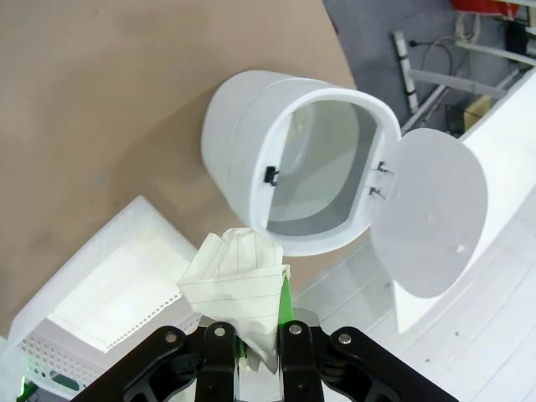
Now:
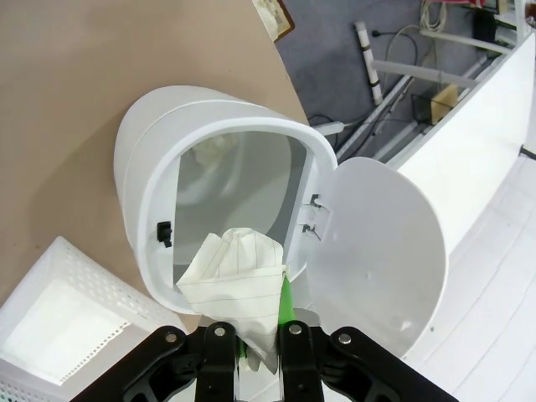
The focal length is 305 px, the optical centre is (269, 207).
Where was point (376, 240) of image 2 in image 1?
[434, 191]
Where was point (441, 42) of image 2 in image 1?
[475, 54]
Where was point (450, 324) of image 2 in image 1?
[475, 330]
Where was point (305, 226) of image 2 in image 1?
[371, 188]
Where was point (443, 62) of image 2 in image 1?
[476, 73]
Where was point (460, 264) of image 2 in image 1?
[487, 272]
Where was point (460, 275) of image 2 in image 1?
[487, 283]
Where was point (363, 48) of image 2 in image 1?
[401, 58]
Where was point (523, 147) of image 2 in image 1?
out of view
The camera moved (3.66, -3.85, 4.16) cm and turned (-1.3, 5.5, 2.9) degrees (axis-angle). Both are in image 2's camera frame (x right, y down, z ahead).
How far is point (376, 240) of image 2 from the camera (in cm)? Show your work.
Match in image 1: (434, 191)
Lens distortion: too large to triangulate
Depth by eye ≈ 15.6 cm
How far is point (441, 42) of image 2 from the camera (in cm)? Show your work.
Match in image 1: (475, 54)
Lens distortion: too large to triangulate
Depth by eye ≈ 171.5 cm
